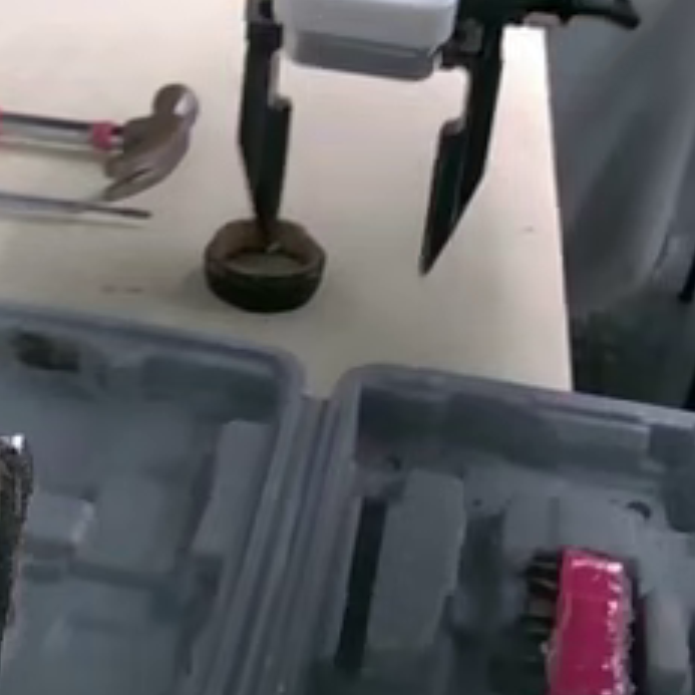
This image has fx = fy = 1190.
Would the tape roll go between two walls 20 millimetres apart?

no

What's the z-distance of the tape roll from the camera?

~394 millimetres

